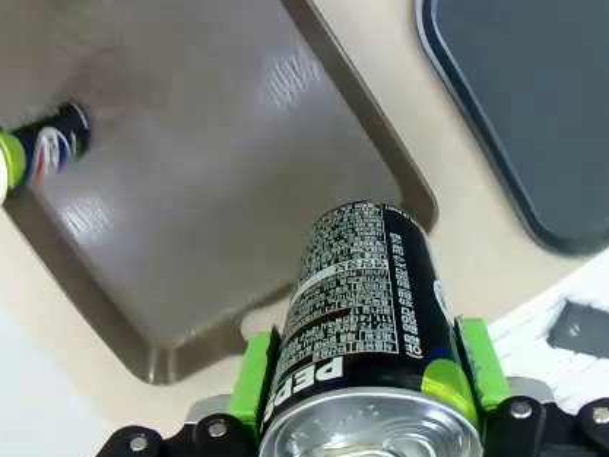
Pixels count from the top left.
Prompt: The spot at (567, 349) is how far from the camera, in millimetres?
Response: 585mm.

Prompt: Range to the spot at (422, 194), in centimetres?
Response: 36.6cm.

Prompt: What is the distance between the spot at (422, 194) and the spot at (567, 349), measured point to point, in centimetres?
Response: 36.8cm.

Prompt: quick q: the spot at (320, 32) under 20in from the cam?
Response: Yes.

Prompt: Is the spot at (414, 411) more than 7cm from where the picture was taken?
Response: Yes.

